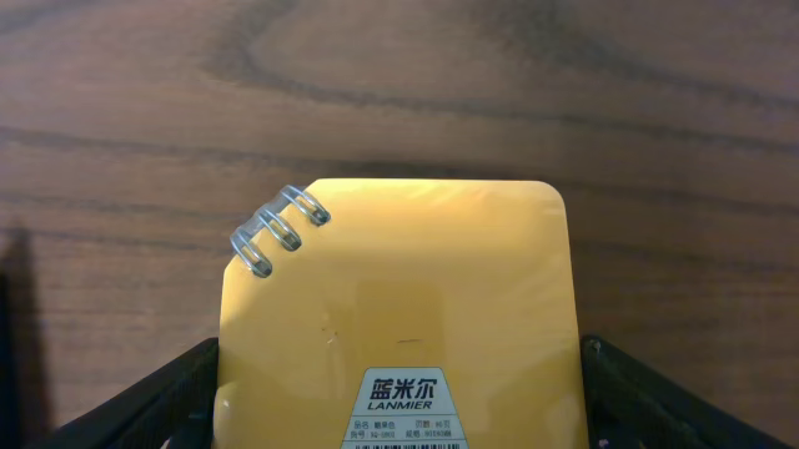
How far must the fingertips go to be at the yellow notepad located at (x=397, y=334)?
1.8 centimeters
